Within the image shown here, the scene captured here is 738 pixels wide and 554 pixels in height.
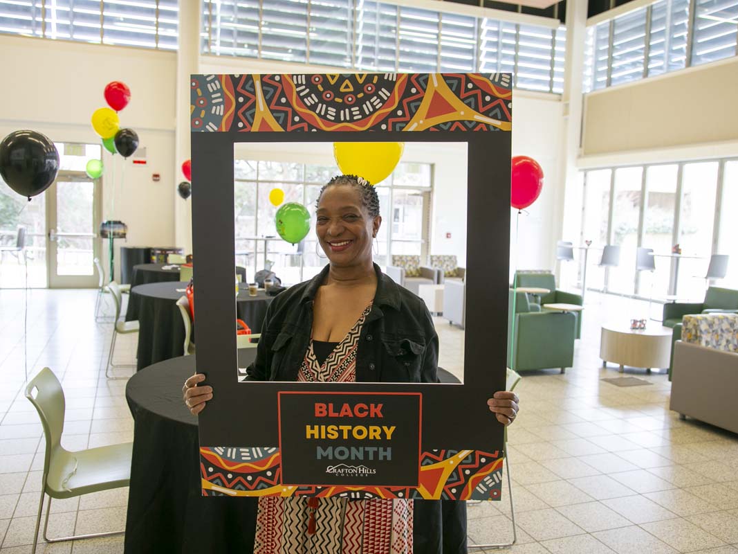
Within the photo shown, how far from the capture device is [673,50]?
1139 centimetres

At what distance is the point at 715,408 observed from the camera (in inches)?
179

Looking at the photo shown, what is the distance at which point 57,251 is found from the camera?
11.3 m

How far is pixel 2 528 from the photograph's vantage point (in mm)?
2810

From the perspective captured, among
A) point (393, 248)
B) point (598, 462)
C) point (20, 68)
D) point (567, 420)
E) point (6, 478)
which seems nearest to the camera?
point (393, 248)

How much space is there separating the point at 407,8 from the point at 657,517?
11740 millimetres

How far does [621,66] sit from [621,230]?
138 inches

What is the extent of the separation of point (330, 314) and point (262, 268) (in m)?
5.16

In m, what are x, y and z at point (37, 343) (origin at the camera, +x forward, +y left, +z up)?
(6.72, 3.83, -0.77)

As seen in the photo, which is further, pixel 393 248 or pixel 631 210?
pixel 631 210

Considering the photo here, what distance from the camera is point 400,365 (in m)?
1.34

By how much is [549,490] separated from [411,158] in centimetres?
937

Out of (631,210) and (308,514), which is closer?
(308,514)

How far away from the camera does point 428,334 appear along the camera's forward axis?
144 cm

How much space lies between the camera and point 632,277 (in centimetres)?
1237

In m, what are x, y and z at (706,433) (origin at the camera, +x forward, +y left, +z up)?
(4.60, -2.62, -1.22)

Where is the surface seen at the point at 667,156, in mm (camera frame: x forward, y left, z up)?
(11224, -5645, 2273)

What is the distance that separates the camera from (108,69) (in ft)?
35.9

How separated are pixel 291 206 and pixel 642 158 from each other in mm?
9568

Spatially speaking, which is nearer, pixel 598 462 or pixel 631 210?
pixel 598 462

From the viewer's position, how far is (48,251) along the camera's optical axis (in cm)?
1127

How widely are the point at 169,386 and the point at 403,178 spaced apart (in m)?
9.73

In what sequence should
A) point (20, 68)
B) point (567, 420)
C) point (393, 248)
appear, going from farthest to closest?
point (20, 68)
point (567, 420)
point (393, 248)
